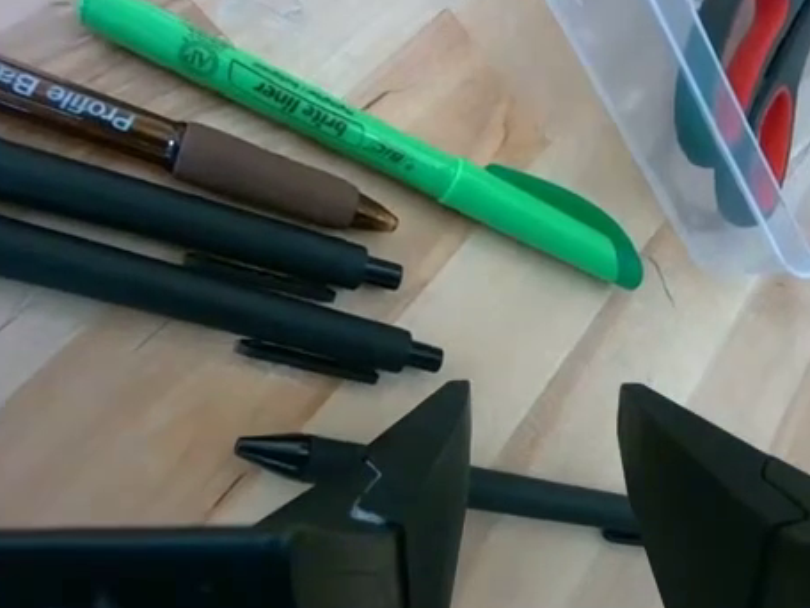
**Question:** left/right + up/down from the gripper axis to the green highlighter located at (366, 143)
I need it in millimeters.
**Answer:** left by 38 mm, then up by 46 mm

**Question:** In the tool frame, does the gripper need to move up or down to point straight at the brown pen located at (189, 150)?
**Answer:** up

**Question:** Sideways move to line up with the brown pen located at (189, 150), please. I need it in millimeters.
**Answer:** left by 66 mm

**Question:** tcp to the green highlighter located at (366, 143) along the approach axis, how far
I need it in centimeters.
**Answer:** roughly 3.3 cm

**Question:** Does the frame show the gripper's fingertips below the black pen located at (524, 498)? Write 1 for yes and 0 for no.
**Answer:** 0

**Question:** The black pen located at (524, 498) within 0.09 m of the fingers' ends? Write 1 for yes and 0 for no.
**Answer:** 1

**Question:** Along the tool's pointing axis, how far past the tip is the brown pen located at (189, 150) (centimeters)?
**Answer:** roughly 1.1 cm

